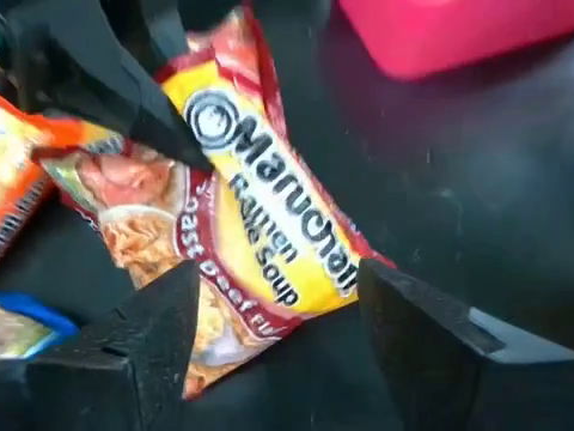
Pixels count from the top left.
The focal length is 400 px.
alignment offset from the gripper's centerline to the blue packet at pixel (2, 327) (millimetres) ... left 123, down 53
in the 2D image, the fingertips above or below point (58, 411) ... above
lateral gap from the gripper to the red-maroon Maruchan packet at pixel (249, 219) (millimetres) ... left 13
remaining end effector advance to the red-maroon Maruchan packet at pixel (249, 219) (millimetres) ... 49
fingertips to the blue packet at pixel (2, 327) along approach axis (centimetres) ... 5.0
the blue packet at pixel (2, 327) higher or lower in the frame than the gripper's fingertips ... lower
